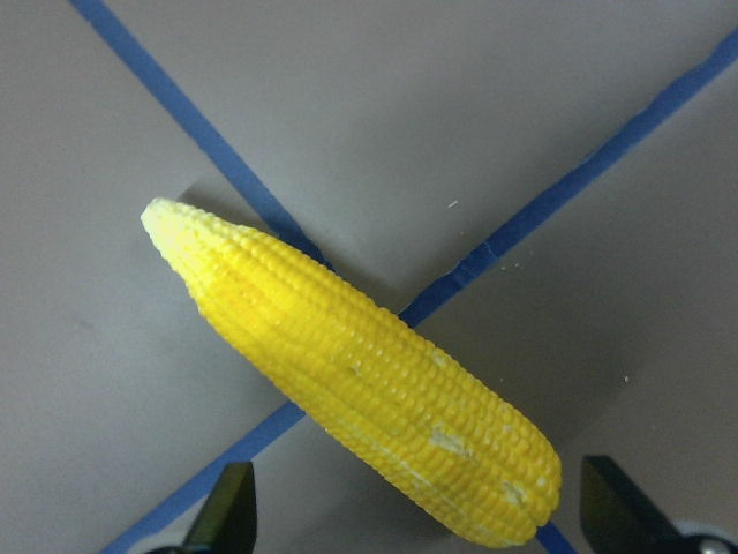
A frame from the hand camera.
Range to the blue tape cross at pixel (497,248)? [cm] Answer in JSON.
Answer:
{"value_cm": 22.3}
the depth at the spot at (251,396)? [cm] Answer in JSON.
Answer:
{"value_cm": 22.9}
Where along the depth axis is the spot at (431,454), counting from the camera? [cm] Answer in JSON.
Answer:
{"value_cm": 18.4}
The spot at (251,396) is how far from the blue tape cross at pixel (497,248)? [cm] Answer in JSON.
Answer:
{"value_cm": 12.2}
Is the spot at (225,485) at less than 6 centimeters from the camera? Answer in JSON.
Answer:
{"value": false}
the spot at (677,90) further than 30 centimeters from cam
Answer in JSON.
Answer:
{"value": false}
